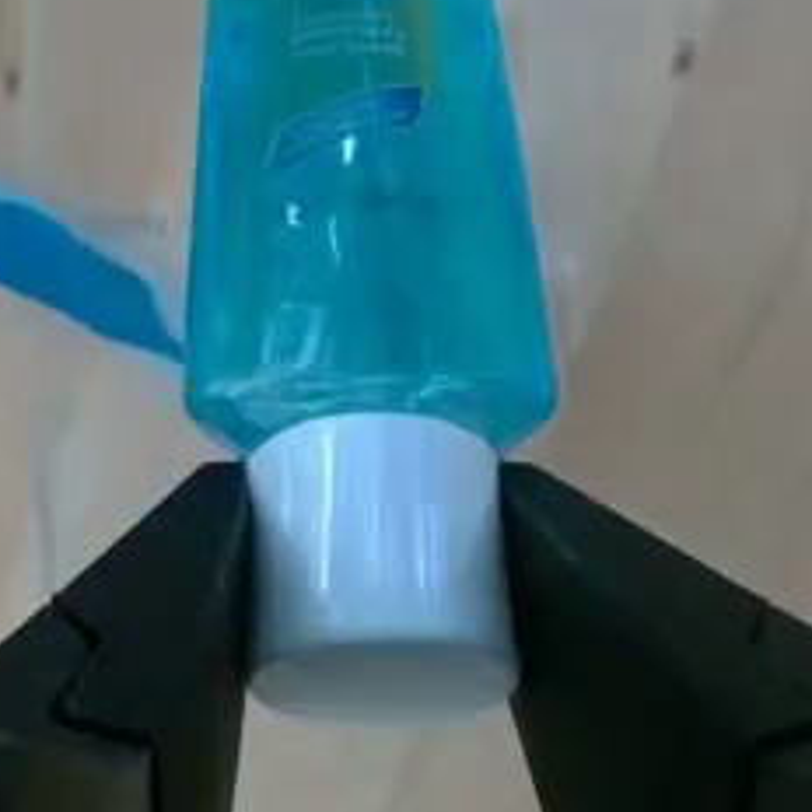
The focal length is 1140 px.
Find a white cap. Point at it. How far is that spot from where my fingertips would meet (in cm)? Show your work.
Where the fingertips would meet: pixel (366, 504), depth: about 11.0 cm
White cap: pixel (379, 586), depth: about 8.8 cm
Ahead = object depth - fingertip depth = 8.8 - 11.0 = -2.2 cm
Right of the fingertips: about -0.1 cm
Down from the fingertips: about 0.3 cm
Total distance = sqrt(ahead^2 + right^2 + down^2) = sqrt((-2.2)^2 + (-0.1)^2 + 0.3^2) = 2.2 cm
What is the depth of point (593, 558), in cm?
8.4
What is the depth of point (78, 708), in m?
0.06
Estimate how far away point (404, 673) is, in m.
0.09
